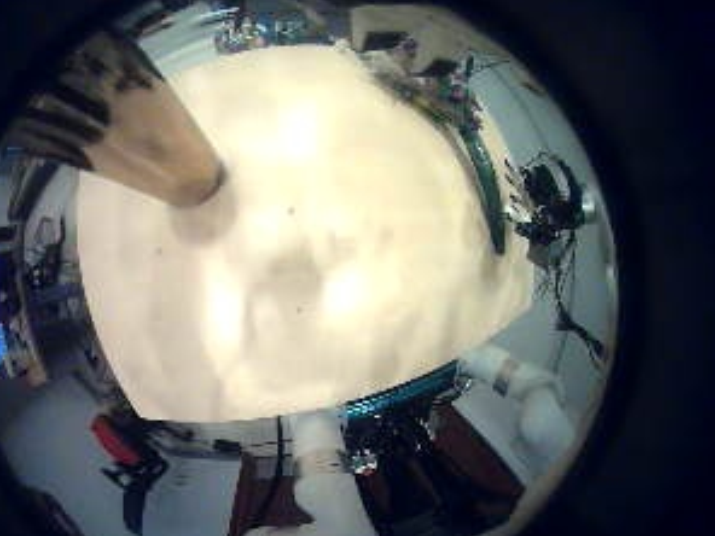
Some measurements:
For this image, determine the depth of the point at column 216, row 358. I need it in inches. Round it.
About 7 inches

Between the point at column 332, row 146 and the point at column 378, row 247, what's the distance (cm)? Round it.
About 16 centimetres

